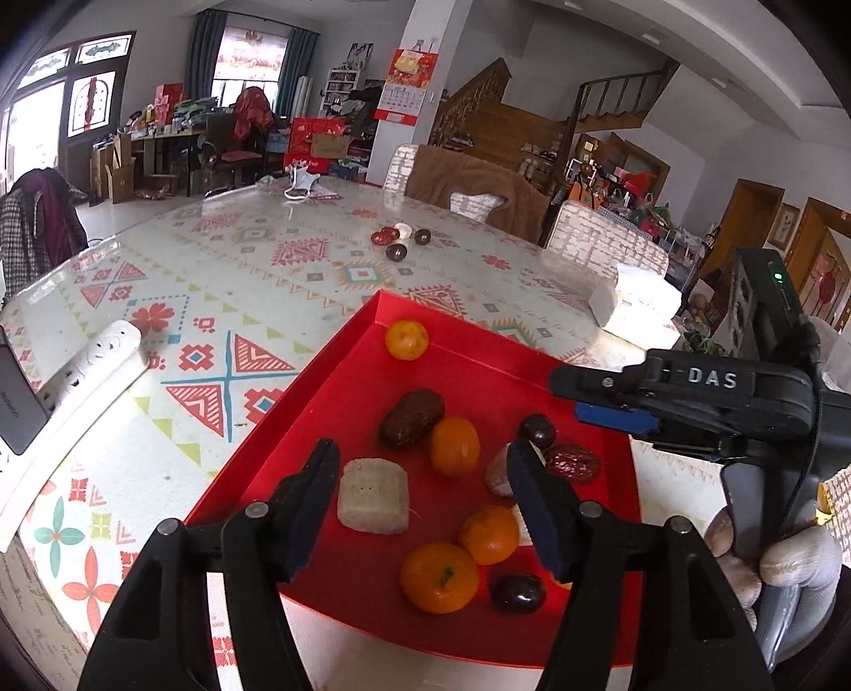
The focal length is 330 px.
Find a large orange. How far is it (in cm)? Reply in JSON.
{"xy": [456, 447], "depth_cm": 18.3}
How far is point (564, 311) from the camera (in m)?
0.437
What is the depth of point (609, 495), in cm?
20.1
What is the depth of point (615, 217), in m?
2.289
